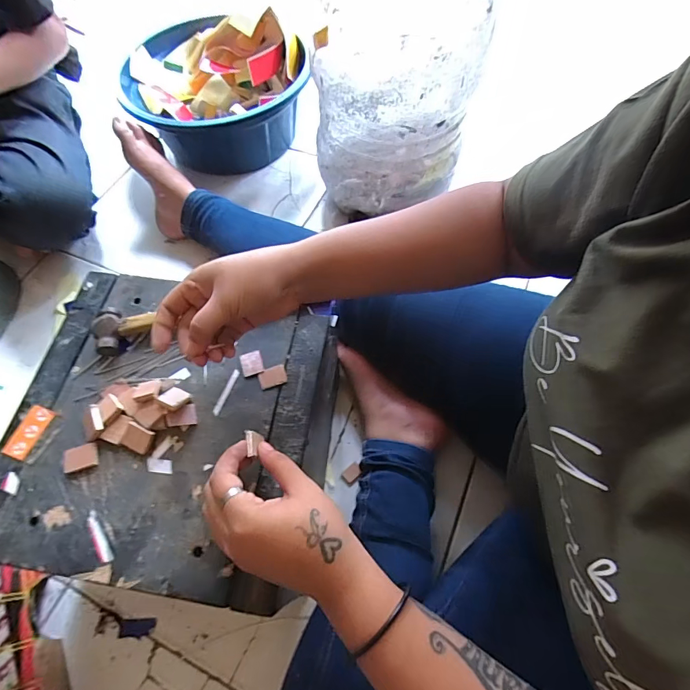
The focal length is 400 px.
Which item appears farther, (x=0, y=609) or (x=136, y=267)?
(x=136, y=267)

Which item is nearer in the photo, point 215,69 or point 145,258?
point 145,258

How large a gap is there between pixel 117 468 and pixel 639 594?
0.365 meters

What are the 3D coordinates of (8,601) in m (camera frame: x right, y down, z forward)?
(-0.351, 0.268, 0.420)

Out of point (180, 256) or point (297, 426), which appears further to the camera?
point (180, 256)

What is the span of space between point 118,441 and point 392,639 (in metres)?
0.267

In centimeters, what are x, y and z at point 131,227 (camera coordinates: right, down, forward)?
(-39.6, -21.8, 74.7)

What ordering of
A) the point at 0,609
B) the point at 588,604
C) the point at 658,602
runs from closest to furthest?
the point at 658,602 → the point at 588,604 → the point at 0,609

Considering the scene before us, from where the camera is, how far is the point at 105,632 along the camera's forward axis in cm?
46.4

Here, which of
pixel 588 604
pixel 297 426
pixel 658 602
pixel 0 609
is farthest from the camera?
pixel 0 609

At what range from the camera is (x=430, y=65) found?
1.556 ft

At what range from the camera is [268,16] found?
784 millimetres

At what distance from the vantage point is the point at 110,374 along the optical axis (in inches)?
15.14

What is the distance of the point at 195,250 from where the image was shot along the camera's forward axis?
730 millimetres

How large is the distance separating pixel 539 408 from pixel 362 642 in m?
0.182

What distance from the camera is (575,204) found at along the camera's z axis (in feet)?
0.864

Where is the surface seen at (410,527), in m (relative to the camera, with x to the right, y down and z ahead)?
(0.071, 0.197, 0.434)

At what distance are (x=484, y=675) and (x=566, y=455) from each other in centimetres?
14.4

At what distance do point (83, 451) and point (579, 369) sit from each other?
0.384 meters

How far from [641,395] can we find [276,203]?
2.294 ft

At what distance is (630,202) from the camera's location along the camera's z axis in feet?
0.743

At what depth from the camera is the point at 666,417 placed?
19.6 cm

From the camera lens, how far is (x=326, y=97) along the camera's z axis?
0.551 m
